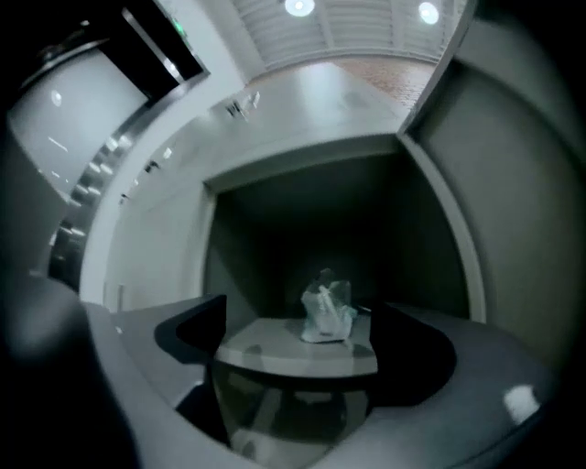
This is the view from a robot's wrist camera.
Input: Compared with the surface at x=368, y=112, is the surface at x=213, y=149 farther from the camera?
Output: Yes
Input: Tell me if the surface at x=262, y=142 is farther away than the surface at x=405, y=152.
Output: Yes
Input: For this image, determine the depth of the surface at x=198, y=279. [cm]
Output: Approx. 13.0 cm
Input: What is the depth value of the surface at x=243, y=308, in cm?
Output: Approx. 20.7 cm
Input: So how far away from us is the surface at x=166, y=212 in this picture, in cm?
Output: Approx. 15.9 cm
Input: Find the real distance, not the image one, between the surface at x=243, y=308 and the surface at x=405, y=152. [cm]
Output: Approx. 30.7 cm
